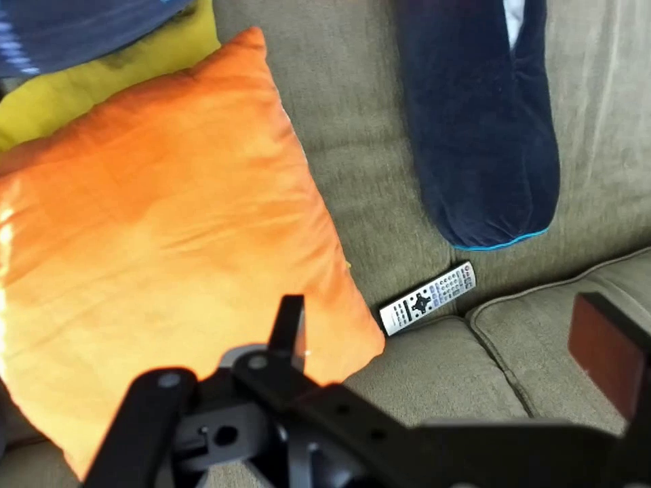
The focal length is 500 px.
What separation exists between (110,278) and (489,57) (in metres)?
0.496

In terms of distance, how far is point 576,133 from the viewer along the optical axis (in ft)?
2.823

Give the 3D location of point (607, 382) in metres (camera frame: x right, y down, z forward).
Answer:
(0.078, 0.039, 0.135)

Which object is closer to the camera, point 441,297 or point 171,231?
point 171,231

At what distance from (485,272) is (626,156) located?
34.5 centimetres

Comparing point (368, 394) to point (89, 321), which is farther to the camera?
point (368, 394)

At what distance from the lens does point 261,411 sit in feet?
0.348

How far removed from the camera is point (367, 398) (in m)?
0.756

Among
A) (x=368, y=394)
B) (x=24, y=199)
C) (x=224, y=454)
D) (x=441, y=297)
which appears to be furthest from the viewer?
(x=441, y=297)

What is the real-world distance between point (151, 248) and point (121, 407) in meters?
0.365

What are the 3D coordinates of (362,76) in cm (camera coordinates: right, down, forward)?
(5.2, -23.6, 70.1)

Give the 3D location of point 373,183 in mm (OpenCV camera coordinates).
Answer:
(75, -94, 768)

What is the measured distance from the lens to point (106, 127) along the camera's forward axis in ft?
1.454

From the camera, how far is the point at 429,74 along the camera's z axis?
64.1cm

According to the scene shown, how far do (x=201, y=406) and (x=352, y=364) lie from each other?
483mm

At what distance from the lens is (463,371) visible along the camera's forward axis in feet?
2.616

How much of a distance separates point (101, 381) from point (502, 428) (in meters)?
0.459

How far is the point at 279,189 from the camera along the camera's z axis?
0.480m

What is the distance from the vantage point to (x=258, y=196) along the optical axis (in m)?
0.471

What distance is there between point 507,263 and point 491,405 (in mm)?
297

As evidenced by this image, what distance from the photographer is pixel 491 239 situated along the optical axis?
2.391 ft

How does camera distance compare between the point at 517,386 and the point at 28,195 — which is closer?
the point at 28,195

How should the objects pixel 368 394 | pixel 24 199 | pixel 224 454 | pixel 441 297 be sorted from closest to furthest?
pixel 224 454 → pixel 24 199 → pixel 368 394 → pixel 441 297
